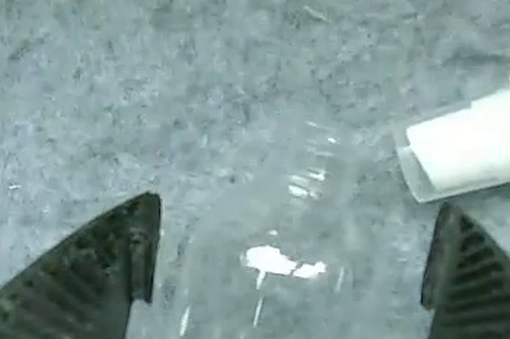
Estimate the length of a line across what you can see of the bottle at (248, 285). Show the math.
Physical span ≈ 4.5 cm
Opposite edges: (179, 272), (365, 309)
Span in the image = √((365 − 179)² + (309 − 272)²) = 190 px
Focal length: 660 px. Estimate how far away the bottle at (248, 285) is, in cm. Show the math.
Depth = focal length × physical span ÷ span in the image = 660 × 4.5 ÷ 190 = 15.6 cm
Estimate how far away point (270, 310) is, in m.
0.15
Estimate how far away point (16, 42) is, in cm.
18.5
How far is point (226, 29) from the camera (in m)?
0.16
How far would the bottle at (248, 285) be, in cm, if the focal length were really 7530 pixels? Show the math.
Depth = focal length × physical span ÷ span in the image = 7530 × 4.5 ÷ 190 = 178.3 cm
